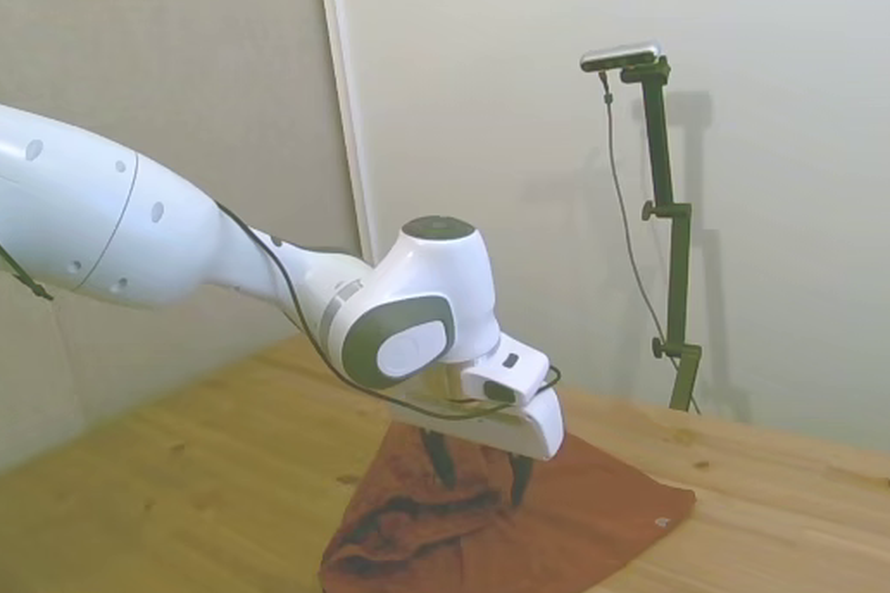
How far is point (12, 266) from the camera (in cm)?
44.1
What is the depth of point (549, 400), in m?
0.68
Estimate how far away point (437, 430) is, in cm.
76.8
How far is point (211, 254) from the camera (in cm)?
50.2
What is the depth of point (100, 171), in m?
0.45
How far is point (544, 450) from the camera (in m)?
0.68
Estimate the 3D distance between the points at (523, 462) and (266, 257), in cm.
34.2
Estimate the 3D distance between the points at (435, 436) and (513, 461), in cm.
9.5
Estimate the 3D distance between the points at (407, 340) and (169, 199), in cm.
23.7
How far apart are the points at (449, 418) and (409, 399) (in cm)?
5.0
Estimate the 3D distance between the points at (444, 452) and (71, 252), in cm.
48.6
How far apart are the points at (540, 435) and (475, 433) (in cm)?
8.1
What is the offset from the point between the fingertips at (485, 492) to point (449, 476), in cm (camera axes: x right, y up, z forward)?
-4.1, 1.5, 0.8
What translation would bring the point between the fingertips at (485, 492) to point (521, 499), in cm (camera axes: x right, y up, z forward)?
3.6, 0.5, -3.6
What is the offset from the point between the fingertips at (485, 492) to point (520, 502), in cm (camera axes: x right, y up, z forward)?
3.3, 0.2, -4.0
